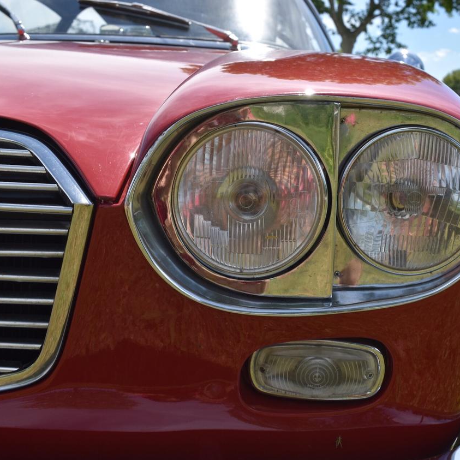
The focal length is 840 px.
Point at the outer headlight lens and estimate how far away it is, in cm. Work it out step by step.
Position in the image: (249, 199)
Edges: (213, 269), (286, 132)
Apparent span = sqrt((286 - 213)^2 + (269 - 132)^2) = 155 px
Physical span ≈ 13.8 cm
Distance = focal length * physical span / apparent span = 840 * 13.8 / 155 = 74.8 cm
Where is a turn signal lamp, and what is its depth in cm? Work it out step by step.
Position in the image: (318, 370)
Edges: (250, 370), (383, 371)
Apparent span = sqrt((383 - 250)^2 + (371 - 370)^2) = 133 px
Physical span ≈ 12.0 cm
Distance = focal length * physical span / apparent span = 840 * 12.0 / 133 = 75.8 cm
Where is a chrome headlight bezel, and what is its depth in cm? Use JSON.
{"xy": [332, 249], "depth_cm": 75.2}
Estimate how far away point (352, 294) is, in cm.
75.3
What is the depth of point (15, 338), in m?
0.78
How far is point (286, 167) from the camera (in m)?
0.75
